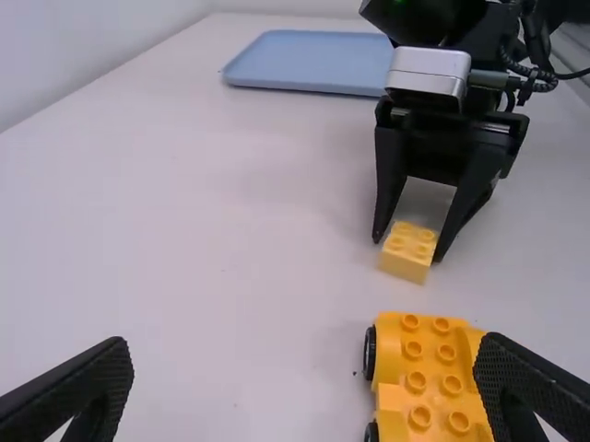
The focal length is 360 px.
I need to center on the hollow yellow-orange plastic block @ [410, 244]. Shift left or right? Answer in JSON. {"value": "right"}
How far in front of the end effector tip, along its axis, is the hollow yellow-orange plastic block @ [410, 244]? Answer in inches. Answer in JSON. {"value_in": 5.4}
